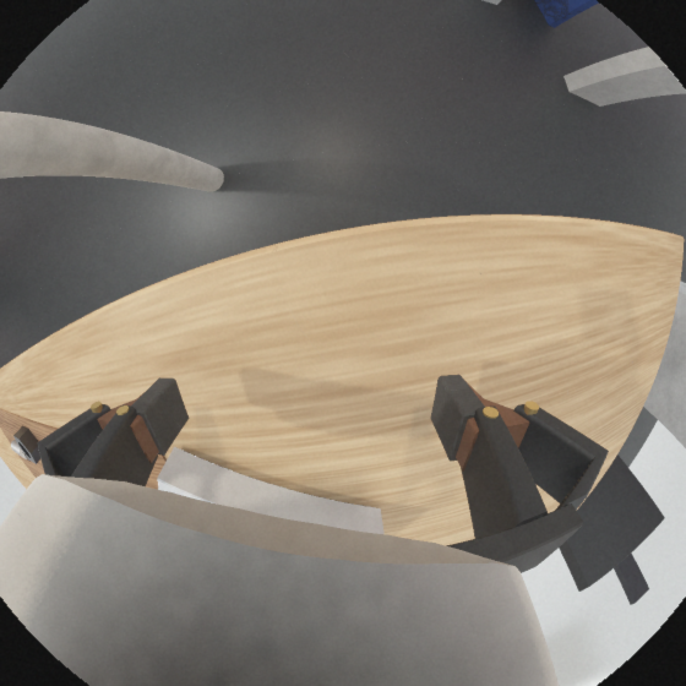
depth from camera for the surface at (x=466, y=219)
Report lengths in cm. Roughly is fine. 8 cm.
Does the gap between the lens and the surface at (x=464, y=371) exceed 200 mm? No.
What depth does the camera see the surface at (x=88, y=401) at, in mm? 112 mm.
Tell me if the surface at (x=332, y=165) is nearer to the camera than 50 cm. No.
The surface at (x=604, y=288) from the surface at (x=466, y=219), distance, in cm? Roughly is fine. 10 cm.
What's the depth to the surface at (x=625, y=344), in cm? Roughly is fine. 11 cm.
